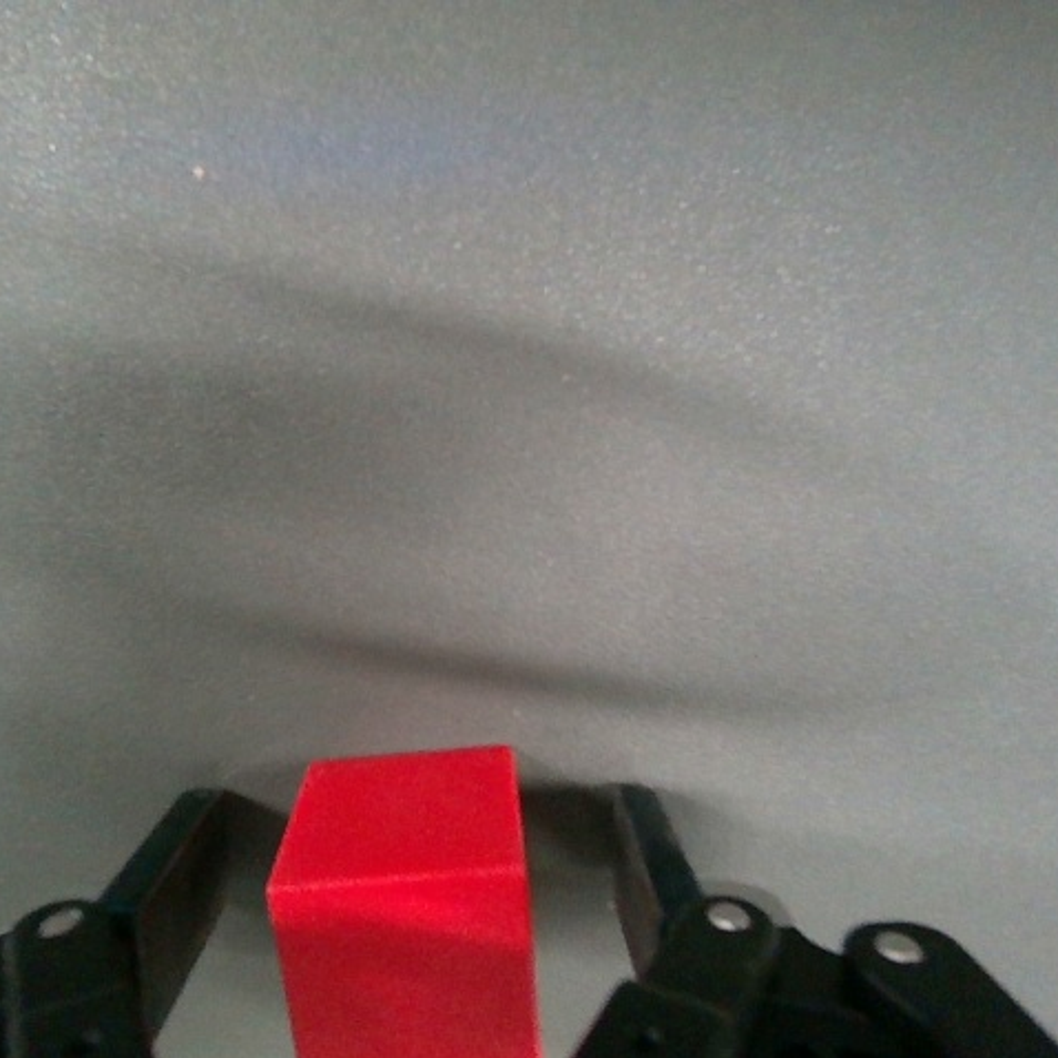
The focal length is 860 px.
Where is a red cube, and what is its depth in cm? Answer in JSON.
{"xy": [397, 890], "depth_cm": 11.5}
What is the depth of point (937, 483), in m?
0.14
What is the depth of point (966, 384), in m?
0.14
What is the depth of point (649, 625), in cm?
14.4
